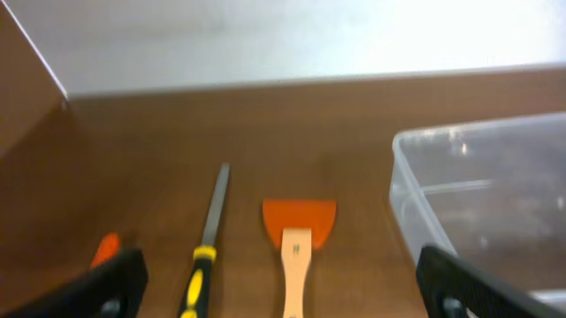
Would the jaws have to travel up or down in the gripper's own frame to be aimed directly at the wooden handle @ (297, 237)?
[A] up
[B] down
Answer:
B
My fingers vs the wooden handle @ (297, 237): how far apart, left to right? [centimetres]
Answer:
right 1.6 cm
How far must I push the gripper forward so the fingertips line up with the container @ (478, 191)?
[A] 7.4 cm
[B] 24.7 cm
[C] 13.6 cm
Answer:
B
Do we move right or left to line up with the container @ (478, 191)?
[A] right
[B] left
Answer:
A
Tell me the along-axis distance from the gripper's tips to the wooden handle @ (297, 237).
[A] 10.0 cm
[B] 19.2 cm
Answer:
B
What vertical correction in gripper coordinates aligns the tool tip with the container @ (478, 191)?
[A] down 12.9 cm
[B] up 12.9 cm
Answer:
A
